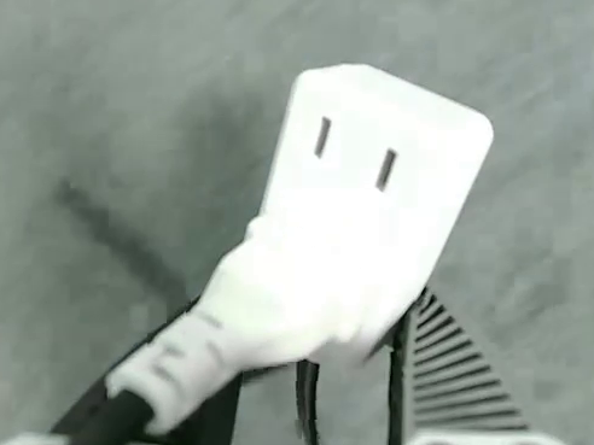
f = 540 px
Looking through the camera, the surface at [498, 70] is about 15.3 centimeters away.
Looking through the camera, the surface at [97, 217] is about 21.6 centimeters away.
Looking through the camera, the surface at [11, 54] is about 21.4 centimeters away.
